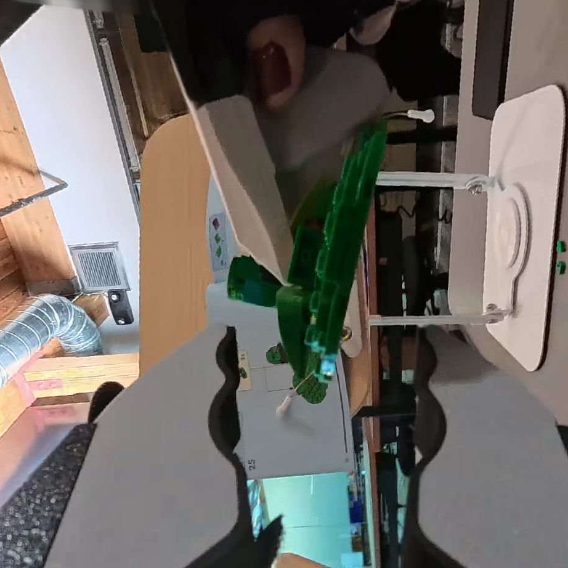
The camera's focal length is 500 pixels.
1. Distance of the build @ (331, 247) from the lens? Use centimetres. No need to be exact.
Depth: 11 centimeters.
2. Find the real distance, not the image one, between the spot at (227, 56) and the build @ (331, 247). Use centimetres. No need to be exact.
Around 7 centimeters.
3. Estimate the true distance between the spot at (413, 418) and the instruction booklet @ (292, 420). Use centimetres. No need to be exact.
Best guess: 222 centimeters.
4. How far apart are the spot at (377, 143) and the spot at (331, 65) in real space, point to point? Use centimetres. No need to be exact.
Close to 4 centimeters.
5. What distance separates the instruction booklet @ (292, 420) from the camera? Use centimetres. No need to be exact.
I'd say 42 centimeters.
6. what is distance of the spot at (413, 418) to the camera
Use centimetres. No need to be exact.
Somewhere near 245 centimeters.
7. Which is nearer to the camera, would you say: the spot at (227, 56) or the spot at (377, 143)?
The spot at (377, 143), I think.
